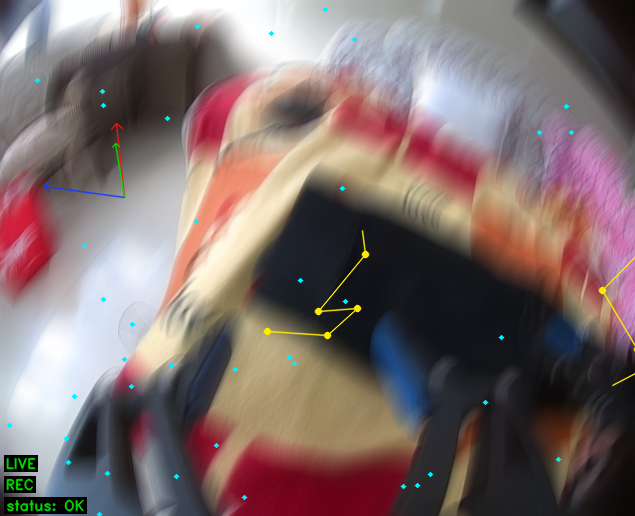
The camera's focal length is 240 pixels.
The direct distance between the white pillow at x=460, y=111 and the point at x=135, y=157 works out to 66.9 in.
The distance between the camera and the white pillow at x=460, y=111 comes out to 22.6 in.
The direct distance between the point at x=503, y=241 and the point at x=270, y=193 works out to 11.9 in.
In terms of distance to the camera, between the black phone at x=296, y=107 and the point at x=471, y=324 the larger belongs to the black phone at x=296, y=107.
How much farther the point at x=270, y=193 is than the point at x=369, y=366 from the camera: 3.7 in.
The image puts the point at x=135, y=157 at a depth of 46.2 in.
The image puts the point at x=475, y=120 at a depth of 22.3 in.
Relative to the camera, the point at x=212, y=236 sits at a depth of 14.3 in.
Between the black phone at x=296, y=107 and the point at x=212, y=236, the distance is 11.6 in.
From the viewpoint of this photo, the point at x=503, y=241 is 9.7 in away.
